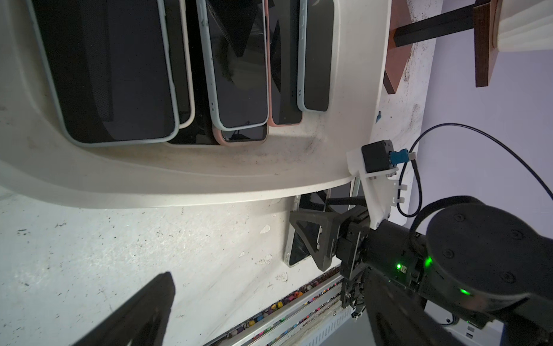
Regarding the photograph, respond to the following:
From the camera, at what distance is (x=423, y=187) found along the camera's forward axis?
68.5 cm

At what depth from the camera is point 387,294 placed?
0.08 metres

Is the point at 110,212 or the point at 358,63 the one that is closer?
the point at 110,212

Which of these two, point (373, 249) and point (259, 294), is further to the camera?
point (259, 294)

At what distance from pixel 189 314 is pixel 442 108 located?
81.3 cm

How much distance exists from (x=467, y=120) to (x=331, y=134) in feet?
1.79

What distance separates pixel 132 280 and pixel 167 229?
5.3cm

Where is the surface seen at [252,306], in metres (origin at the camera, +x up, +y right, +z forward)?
(-0.185, -0.036, 0.297)

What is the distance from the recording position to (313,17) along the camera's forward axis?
26.9cm

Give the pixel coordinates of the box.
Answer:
(207, 178)

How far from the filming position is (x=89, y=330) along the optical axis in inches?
6.86

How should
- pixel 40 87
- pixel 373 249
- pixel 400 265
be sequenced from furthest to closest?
pixel 373 249 → pixel 400 265 → pixel 40 87

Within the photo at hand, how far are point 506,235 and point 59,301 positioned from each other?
34.7cm

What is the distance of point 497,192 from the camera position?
1.841ft

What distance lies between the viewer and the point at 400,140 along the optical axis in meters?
0.56

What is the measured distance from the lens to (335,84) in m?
0.32

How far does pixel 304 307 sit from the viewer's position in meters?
0.39

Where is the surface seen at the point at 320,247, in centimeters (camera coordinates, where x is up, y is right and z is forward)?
(-8.9, 5.6, 25.6)
